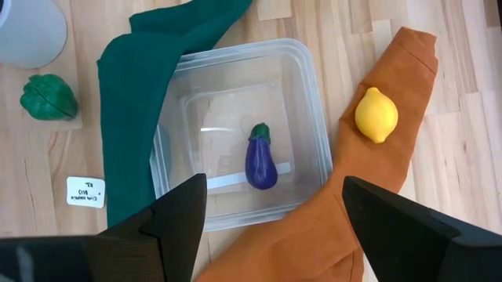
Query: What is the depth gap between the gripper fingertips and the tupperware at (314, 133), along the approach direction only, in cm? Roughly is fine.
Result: Roughly 14 cm
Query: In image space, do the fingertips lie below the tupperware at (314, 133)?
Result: Yes
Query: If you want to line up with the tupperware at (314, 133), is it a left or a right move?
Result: Right
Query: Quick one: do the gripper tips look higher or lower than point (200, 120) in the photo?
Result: Lower
